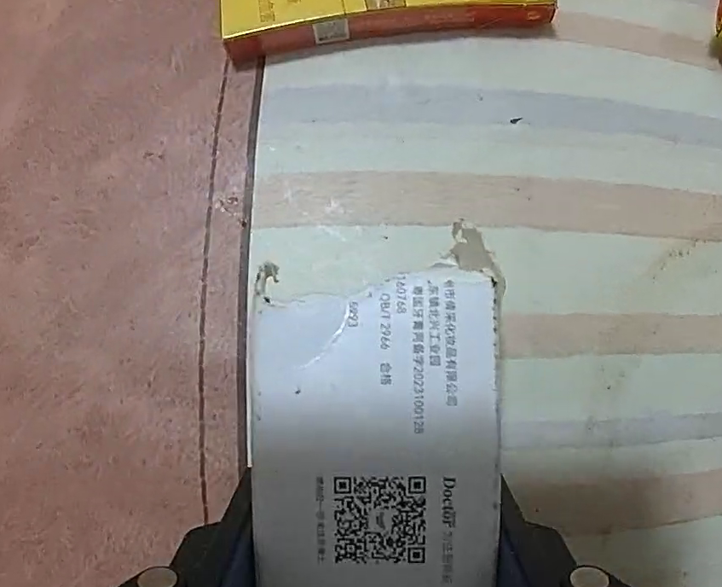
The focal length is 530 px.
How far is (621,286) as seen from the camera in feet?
0.413

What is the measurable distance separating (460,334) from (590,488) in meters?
0.061

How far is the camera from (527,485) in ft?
0.385

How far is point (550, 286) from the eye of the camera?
0.415 feet

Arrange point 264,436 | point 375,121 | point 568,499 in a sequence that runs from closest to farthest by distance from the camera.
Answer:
point 264,436, point 568,499, point 375,121

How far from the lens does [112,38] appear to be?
149mm

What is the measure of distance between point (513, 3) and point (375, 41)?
0.149 feet

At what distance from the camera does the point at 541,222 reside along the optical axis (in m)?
0.130

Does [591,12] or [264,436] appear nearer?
[264,436]

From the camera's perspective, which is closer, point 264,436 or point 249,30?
point 264,436

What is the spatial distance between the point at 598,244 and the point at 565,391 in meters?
0.040

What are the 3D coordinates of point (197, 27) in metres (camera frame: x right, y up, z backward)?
(-0.052, 0.086, -0.148)

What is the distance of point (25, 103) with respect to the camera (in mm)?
146

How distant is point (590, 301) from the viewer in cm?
12.5

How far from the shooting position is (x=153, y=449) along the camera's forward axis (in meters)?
0.122

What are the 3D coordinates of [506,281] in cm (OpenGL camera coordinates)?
(3.6, 0.3, -12.7)

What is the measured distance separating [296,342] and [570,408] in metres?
0.071
